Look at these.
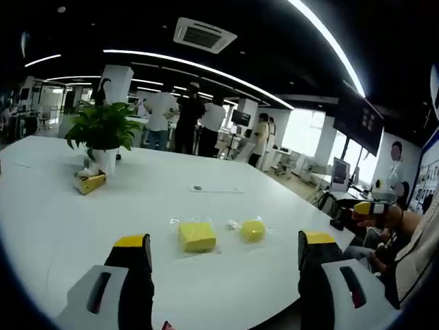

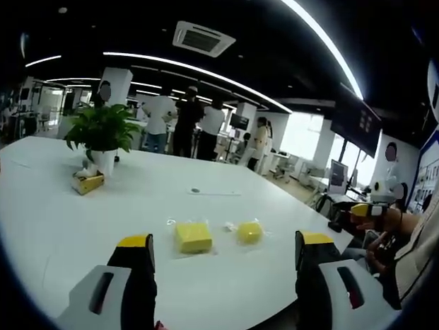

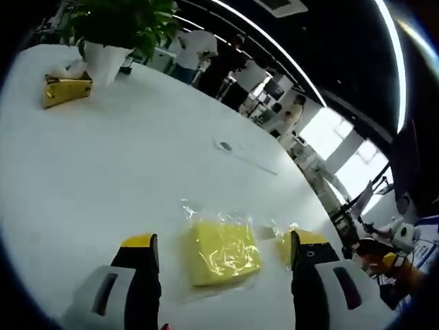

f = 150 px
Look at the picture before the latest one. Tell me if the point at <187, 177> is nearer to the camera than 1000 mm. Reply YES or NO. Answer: YES
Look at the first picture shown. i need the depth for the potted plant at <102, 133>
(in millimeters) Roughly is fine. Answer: Approx. 443 mm
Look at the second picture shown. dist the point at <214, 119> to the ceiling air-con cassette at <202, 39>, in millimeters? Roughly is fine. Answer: Approx. 1511 mm
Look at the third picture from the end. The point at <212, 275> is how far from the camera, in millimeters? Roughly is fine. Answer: Approx. 280 mm
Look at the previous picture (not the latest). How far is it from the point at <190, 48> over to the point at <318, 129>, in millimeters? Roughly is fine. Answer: Approx. 4911 mm
